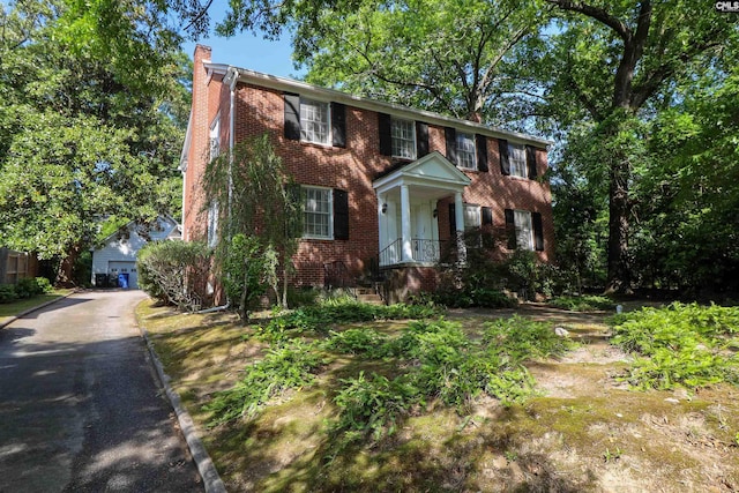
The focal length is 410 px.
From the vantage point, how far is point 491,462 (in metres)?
2.59

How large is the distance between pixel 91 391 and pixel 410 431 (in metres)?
4.62

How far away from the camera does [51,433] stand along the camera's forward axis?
4.12 m

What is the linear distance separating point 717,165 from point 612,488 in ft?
28.7

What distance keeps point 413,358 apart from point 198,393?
8.89ft

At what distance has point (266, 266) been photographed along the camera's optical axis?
24.5 ft

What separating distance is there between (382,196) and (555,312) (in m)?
6.18

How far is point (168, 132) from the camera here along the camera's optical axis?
25.3 metres

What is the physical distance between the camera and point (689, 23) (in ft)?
46.8

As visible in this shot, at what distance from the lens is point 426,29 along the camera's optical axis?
19688 millimetres

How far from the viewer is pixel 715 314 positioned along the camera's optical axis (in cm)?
455

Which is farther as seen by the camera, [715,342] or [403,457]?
[715,342]

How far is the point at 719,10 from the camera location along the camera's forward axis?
456 inches

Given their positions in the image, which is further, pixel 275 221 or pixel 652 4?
pixel 652 4

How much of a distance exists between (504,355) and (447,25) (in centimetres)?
1910

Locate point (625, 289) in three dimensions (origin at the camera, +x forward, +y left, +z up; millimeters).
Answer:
(14102, -8897, -1486)

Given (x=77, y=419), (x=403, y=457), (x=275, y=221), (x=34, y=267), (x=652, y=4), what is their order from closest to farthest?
(x=403, y=457)
(x=77, y=419)
(x=275, y=221)
(x=652, y=4)
(x=34, y=267)

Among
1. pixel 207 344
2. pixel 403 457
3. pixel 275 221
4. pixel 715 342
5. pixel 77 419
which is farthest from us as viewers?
pixel 275 221

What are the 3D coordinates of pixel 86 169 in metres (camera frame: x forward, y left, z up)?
(20.55, 14.37, 3.92)

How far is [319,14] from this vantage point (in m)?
9.56

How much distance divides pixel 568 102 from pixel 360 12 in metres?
10.7

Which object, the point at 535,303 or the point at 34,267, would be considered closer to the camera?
the point at 535,303

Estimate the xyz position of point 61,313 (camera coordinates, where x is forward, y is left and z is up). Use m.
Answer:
(12.94, 9.82, -2.14)
